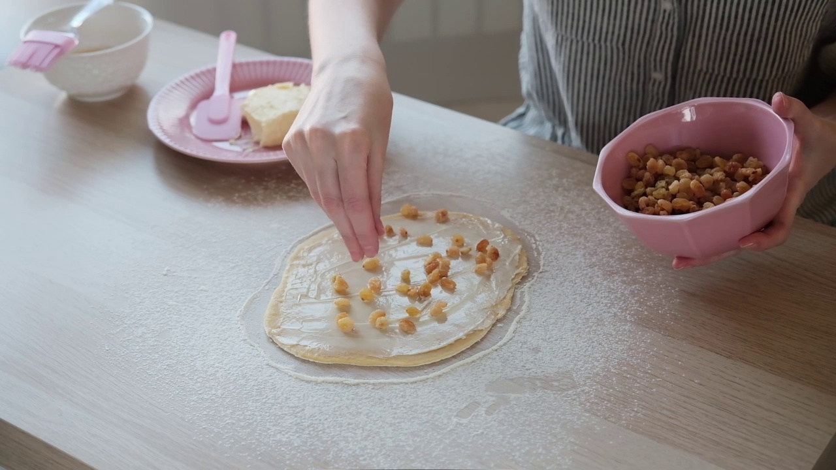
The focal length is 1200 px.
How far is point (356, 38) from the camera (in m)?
1.063
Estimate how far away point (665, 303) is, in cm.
101.4
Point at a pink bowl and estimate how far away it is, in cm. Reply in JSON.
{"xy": [713, 140], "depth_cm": 103.3}
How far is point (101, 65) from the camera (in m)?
1.234
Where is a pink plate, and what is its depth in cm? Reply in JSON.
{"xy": [200, 89], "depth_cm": 127.0}
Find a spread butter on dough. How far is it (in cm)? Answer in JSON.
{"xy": [397, 252], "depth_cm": 108.1}
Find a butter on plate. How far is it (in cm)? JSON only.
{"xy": [273, 110], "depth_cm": 118.7}
